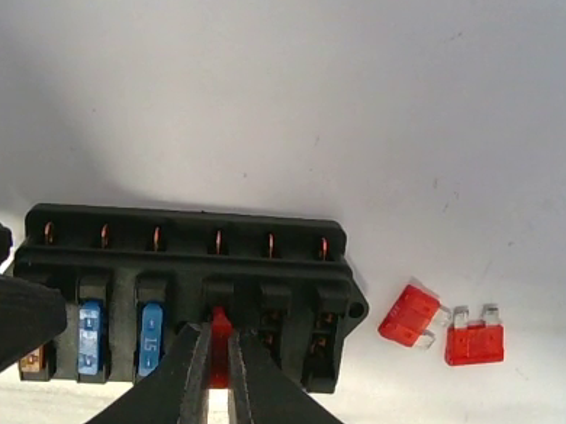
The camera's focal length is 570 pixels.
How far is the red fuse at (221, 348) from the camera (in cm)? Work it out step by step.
Real size ≈ 2.0 cm
Opposite edges: (219, 388), (223, 310)
Size in pixels = sqrt((223 - 219)^2 + (388 - 310)^2) = 78 px
Distance from the camera = focal length * real size / size in pixels = 570 * 2.0 / 78 = 14.6 cm
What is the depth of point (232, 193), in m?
0.172
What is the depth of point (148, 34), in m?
0.155
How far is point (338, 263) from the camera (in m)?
0.160
